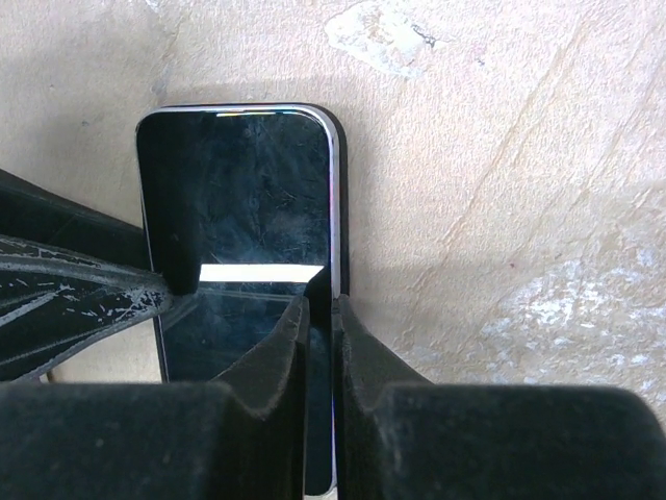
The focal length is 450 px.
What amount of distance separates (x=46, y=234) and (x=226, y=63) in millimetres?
86

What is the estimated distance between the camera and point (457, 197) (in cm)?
15.1

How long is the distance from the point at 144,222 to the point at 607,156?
0.155 m

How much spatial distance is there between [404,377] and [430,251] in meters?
0.082

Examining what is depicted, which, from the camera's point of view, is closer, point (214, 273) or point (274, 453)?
point (274, 453)

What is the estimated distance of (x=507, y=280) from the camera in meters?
0.154

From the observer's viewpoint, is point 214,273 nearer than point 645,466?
No

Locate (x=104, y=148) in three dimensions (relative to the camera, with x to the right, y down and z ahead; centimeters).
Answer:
(-9.0, -4.0, 17.6)

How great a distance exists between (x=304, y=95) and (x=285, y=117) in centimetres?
1.9

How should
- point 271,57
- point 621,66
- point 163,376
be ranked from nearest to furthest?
point 621,66
point 271,57
point 163,376

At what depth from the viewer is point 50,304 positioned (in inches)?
5.29

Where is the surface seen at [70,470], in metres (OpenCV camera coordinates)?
(-0.018, 0.015, 0.030)

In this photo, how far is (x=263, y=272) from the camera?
0.156 metres

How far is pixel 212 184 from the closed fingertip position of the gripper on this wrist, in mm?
53

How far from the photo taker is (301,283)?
153 millimetres

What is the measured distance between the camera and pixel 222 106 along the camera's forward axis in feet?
0.478

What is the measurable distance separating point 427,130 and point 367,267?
51 mm

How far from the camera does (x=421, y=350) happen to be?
0.551ft

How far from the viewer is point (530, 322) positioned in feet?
0.513

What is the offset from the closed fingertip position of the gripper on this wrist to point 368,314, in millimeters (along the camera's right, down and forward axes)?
(18, 6, 19)

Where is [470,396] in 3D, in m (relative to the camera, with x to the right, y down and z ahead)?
(0.010, 0.011, 0.034)

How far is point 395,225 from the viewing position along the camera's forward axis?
0.518 feet

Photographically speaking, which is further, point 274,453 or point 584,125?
point 584,125

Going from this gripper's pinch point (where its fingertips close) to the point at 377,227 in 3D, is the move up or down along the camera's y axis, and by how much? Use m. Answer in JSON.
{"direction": "up", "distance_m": 0.025}

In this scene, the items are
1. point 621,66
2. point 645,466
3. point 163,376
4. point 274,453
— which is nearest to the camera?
point 645,466

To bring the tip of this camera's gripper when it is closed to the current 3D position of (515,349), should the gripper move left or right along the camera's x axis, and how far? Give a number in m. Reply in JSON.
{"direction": "right", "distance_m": 0.069}
